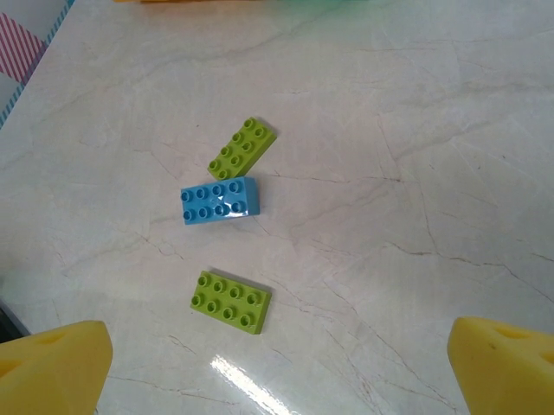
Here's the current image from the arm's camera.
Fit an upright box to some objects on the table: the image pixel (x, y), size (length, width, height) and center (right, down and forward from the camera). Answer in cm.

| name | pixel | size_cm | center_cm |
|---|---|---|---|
| blue toy brick | [232, 198] | [6.7, 3.0, 2.8] | [-4.7, -0.2, 28.6] |

